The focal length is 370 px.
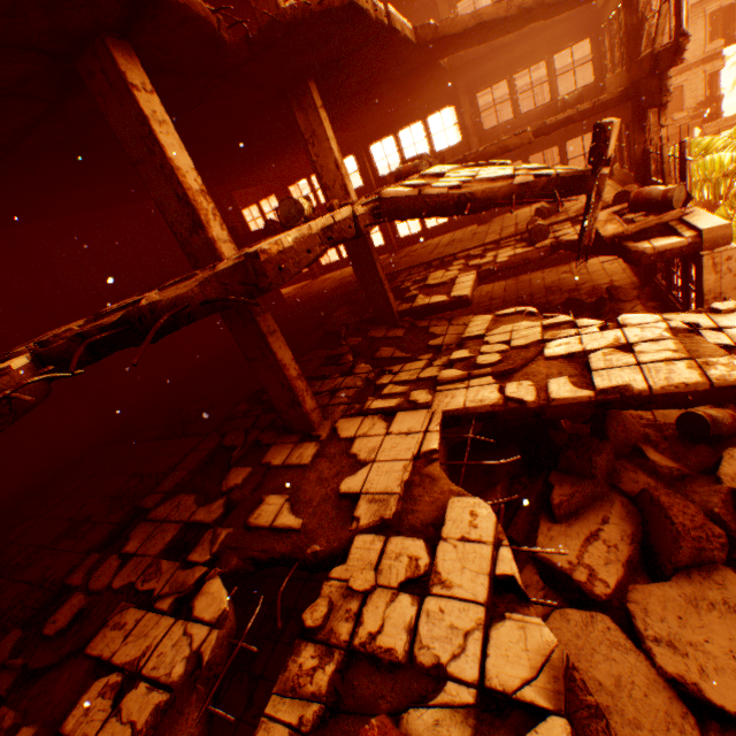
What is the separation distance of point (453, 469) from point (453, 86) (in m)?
15.7

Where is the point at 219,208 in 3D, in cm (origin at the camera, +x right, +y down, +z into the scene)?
(-631, -675, 1559)

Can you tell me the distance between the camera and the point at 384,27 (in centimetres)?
718

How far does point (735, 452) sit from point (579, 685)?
557 cm

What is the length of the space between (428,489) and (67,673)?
4.50m

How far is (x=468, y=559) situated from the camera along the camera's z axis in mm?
3389

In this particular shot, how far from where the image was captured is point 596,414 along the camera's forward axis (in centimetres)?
654

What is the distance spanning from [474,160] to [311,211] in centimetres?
521

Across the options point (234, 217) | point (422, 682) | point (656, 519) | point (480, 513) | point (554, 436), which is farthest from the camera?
point (234, 217)

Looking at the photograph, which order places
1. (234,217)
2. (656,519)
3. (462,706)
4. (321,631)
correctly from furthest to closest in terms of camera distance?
(234,217)
(656,519)
(321,631)
(462,706)

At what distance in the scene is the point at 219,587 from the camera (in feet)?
13.9

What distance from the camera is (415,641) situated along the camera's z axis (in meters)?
2.97

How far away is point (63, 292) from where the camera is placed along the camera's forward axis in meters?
10.1

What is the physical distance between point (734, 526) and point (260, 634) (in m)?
7.69

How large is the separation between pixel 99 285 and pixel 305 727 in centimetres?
1227

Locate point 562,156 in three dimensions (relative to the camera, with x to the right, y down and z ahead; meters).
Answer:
(8.07, -8.73, 15.23)

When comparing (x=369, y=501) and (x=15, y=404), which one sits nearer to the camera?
(x=15, y=404)

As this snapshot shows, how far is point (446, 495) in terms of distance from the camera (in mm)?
4242

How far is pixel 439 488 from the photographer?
14.3 feet

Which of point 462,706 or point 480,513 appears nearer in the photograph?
point 462,706

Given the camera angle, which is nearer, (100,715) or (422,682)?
(422,682)

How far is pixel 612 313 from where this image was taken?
11258 millimetres

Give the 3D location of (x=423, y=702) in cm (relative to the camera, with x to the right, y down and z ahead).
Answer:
(40, 241, 265)
